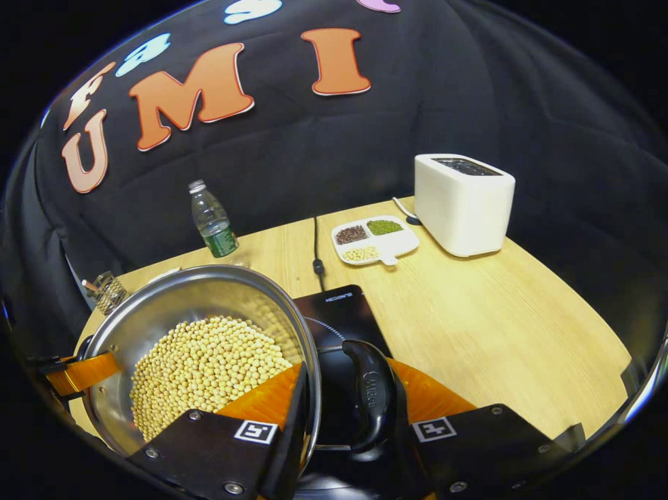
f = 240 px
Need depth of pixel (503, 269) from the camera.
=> I'd estimate 32.1 cm.
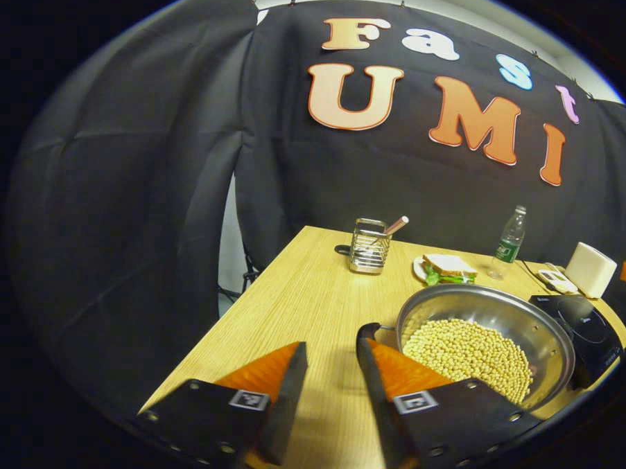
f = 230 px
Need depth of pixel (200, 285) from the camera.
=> I'd estimate 66.0 cm.
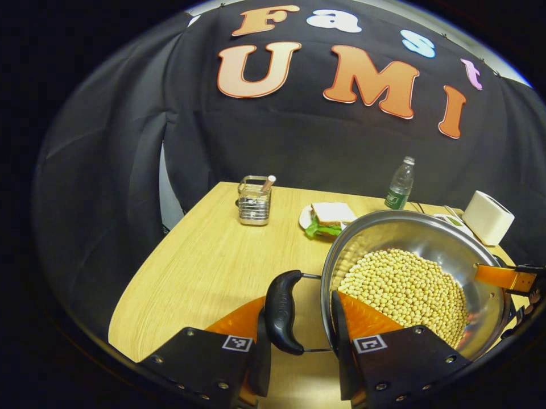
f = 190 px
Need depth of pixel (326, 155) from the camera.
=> I'd estimate 65.6 cm.
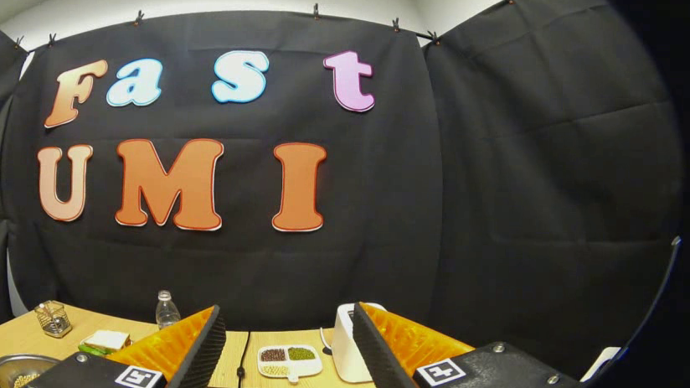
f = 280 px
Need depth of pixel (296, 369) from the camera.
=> I'd estimate 50.6 cm.
